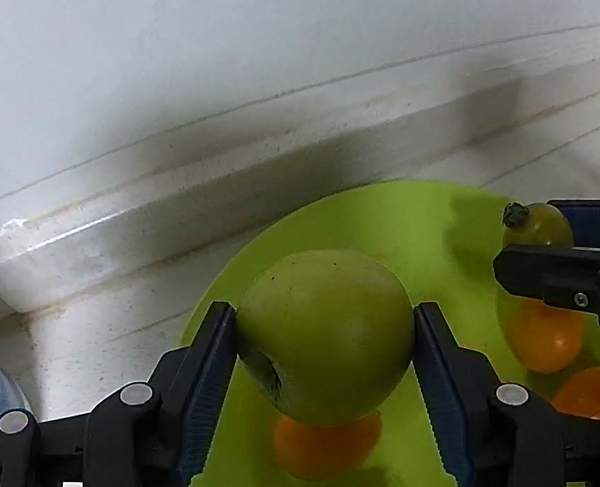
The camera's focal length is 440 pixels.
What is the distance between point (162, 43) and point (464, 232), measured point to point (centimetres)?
About 15.6 centimetres.
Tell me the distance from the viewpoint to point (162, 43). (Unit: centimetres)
About 13.2 centimetres.
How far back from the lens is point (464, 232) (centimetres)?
About 19.8 centimetres.
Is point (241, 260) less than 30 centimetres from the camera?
Yes.
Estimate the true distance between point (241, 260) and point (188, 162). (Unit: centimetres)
About 4.7 centimetres.
